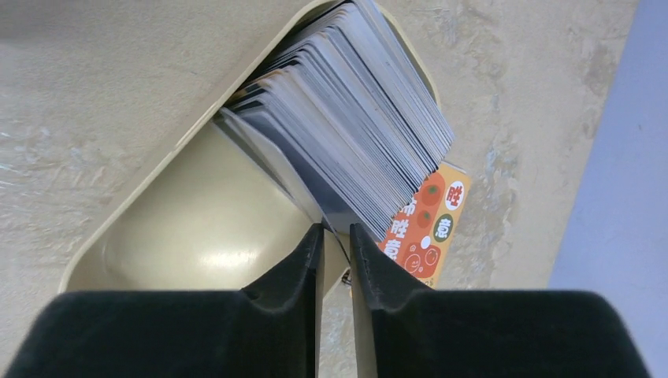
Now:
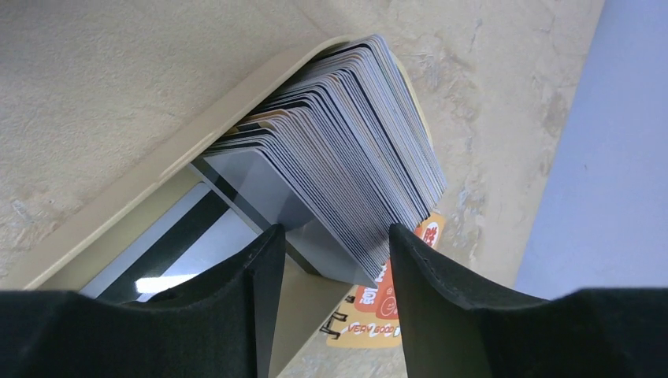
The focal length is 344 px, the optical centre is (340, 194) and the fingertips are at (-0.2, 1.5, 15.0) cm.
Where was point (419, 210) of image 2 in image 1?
[424, 161]
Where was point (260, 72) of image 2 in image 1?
[270, 29]
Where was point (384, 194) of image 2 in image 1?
[385, 147]
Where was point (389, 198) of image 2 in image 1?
[391, 150]
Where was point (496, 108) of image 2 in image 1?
[526, 64]
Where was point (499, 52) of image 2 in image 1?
[525, 3]
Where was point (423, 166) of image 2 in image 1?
[424, 116]
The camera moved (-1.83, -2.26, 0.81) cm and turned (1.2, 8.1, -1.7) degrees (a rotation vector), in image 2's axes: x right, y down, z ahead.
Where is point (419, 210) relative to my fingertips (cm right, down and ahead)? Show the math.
In image 1: (424, 161)
Lens distortion: small
With the camera's turn undone = (424, 161) rotated by (-1.2, -8.1, 1.7) degrees = (375, 171)
Parallax in x = 375 − 419 = -44 px
Pixels from centre = 375 − 340 = 35 px
Depth = (focal length × move right − pixels from centre × move ahead) / parallax = (344 × (-1.83) − 35 × 0.81) / (-44) = (-629.52 − 28.35) / (-44) = -657.87 / (-44) = 15.0 cm
Right of the camera = (x − centre x) × depth / focal length = (419 − 340) × 15.0 / 344 = 3.4 cm
Down from the camera = (y − centre y) × depth / focal length = (210 − 194) × 15.0 / 344 = 0.7 cm
From the fingertips = (right, down, depth) − fingertips = (3.4, 0.7, 15.0) − (-0.2, 1.5, 15.0) = (3.6, -0.8, 0.0) cm
Is that point where the fingertips would close? maybe
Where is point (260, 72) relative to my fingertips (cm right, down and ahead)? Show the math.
In image 1: (270, 29)
Lens distortion: small
With the camera's turn undone = (270, 29) rotated by (-1.2, -8.1, 1.7) degrees = (224, 29)
Parallax in y = 29 − 72 = -43 px
Pixels from centre = 29 − 194 = -165 px
Depth = (focal length × move down − pixels from centre × move ahead) / parallax = (344 × (-2.26) − (-165) × 0.81) / (-43) = (-777.44 − (-133.65)) / (-43) = -643.79 / (-43) = 15.0 cm
Right of the camera = (x − centre x) × depth / focal length = (260 − 340) × 15.0 / 344 = -3.5 cm
Down from the camera = (y − centre y) × depth / focal length = (72 − 194) × 15.0 / 344 = -5.3 cm
From the fingertips = (right, down, depth) − fingertips = (-3.5, -5.3, 15.0) − (-0.2, 1.5, 15.0) = (-3.3, -6.8, 0.0) cm
Is that point where the fingertips would close? no
